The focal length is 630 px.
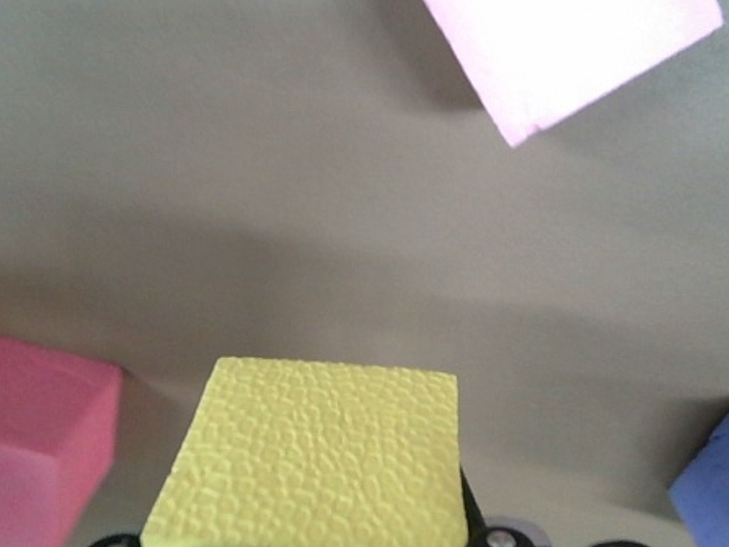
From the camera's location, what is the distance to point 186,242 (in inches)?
10.25

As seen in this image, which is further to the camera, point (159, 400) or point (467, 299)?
point (159, 400)

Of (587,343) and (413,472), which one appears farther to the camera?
(587,343)

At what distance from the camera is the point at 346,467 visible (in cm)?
12.5

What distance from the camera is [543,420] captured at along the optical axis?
0.931 feet

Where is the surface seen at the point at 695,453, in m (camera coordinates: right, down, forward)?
(0.148, 0.080, 0.283)

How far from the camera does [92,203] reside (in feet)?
0.838

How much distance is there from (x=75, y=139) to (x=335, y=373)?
15.9 cm

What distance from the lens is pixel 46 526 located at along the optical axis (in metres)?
0.249

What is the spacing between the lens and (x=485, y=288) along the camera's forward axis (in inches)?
10.22

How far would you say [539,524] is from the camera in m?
0.310

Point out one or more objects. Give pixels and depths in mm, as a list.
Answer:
- yellow block (307,484): 120 mm

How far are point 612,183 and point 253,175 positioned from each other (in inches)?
5.42

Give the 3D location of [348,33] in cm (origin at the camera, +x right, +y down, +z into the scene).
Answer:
(-0.6, -8.5, 22.1)

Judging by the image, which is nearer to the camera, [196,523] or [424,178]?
[196,523]

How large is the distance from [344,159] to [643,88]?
4.37 inches

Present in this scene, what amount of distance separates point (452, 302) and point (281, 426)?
0.464ft

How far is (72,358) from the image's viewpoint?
0.941 feet
